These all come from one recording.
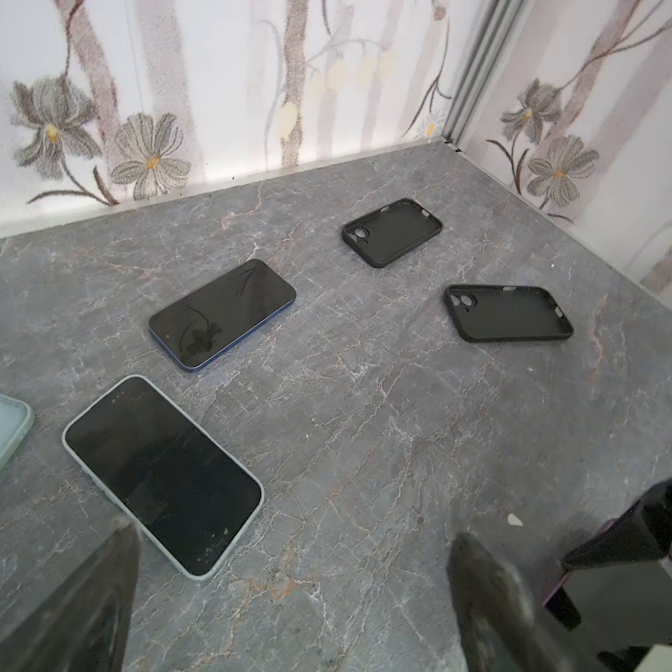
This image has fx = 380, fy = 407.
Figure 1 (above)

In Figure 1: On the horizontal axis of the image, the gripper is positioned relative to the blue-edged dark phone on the right.
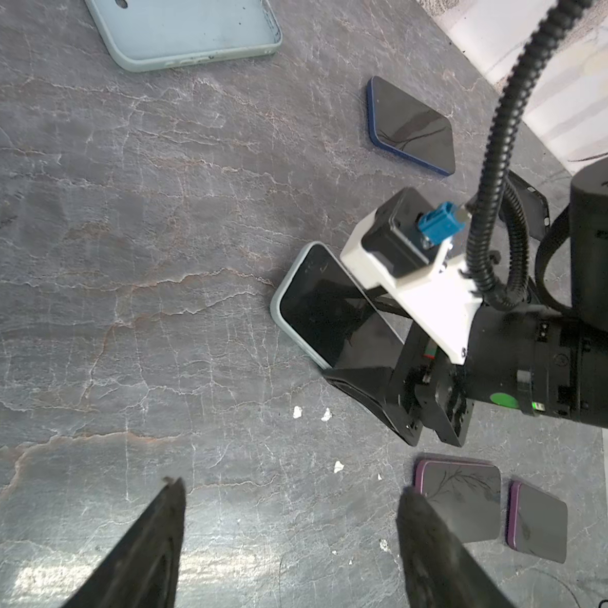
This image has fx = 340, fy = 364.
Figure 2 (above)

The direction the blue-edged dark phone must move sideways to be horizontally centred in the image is left.
